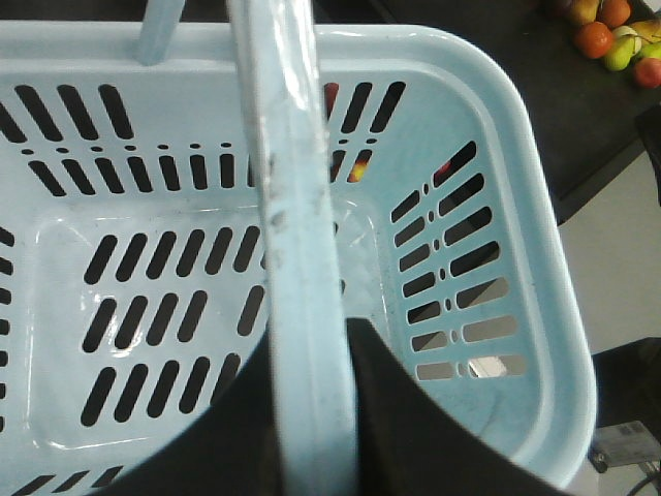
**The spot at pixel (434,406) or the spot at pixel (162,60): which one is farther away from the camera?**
the spot at pixel (162,60)

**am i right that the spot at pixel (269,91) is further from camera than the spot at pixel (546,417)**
no

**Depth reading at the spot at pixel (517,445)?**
approximately 0.201 meters

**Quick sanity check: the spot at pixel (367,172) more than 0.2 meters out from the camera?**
yes

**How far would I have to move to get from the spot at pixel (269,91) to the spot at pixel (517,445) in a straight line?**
approximately 0.177 meters

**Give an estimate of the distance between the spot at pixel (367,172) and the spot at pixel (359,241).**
approximately 0.051 meters

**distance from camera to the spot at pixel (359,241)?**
approximately 0.348 meters

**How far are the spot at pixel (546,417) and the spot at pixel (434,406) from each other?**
approximately 0.146 meters

